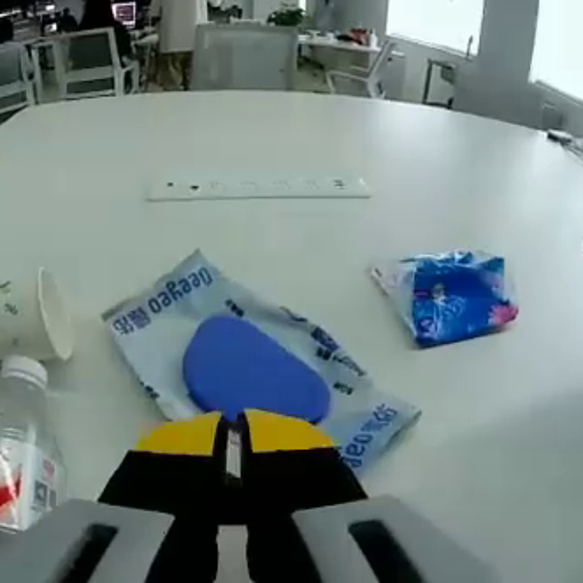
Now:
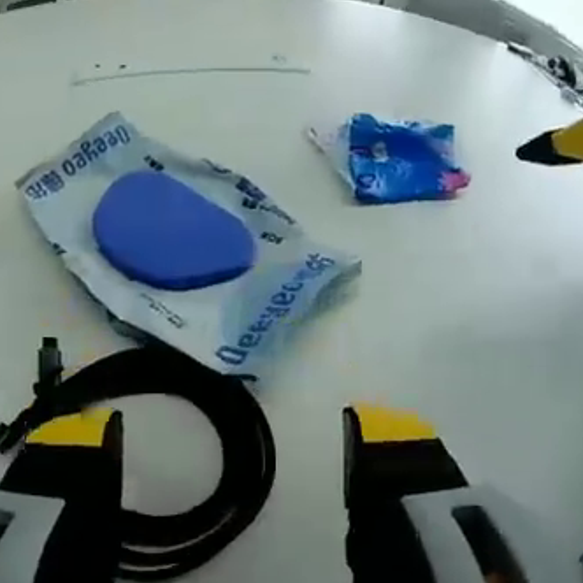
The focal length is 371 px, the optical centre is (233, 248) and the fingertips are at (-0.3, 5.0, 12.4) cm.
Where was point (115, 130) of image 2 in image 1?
[198, 272]
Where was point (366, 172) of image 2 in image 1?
[425, 316]
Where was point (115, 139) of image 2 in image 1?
[198, 281]
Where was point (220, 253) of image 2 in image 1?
[298, 405]
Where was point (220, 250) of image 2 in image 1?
[298, 401]
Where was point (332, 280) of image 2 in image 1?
[397, 431]
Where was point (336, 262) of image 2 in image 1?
[399, 413]
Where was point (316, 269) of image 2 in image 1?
[383, 420]
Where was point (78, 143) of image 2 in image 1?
[163, 281]
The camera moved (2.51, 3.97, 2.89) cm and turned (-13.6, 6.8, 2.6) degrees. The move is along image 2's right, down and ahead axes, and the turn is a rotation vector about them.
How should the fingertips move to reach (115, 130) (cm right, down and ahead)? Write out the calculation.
Match in image 1: (198, 272)
Lens distortion: too large to triangulate
Estimated depth ≈ 26.0 cm
Right of the camera ≈ -8.9 cm
Down from the camera ≈ -8.9 cm
Offset = (right, down, depth) − fingertips = (-8.9, -8.9, 26.0) − (-0.3, 5.0, 12.4) = (-8.6, -13.9, 13.6) cm
If I closed now, would that point be between the fingertips? no
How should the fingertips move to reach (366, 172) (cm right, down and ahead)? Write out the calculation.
Match in image 1: (425, 316)
Lens distortion: too large to triangulate
Estimated depth ≈ 27.3 cm
Right of the camera ≈ 10.4 cm
Down from the camera ≈ -5.9 cm
Offset = (right, down, depth) − fingertips = (10.4, -5.9, 27.3) − (-0.3, 5.0, 12.4) = (10.7, -10.9, 14.9) cm
If I closed now, would that point be between the fingertips? no
